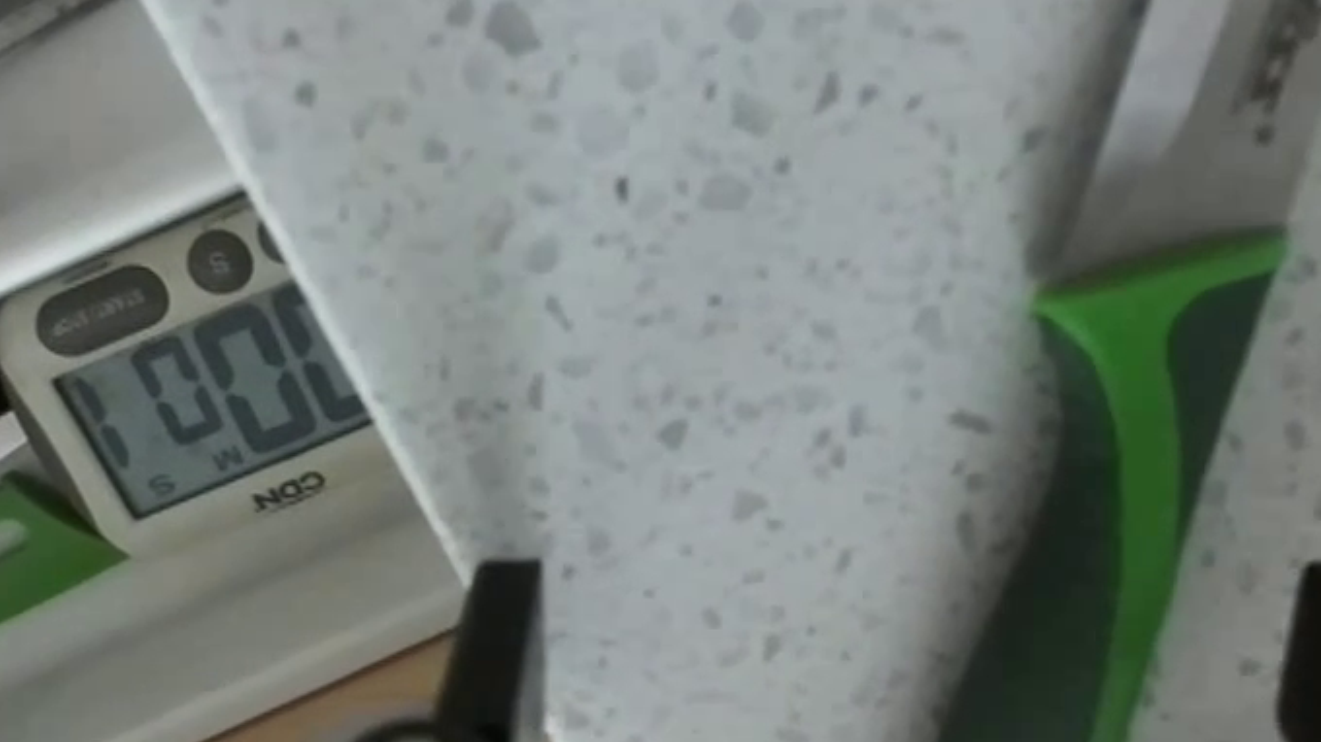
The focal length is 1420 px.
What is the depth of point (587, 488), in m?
0.159
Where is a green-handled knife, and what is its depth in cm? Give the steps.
Pixel: (1168, 251)
Edge pixels: (1038, 301), (1238, 366)
Size in pixels = √((1238 − 1038)² + (366 − 301)²) = 210 px
Physical size ≈ 2.3 cm
Distance = focal length × physical size ÷ size in pixels = 1420 × 2.3 ÷ 210 = 15.6 cm
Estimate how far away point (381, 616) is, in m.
0.288
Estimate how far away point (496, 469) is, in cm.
15.7
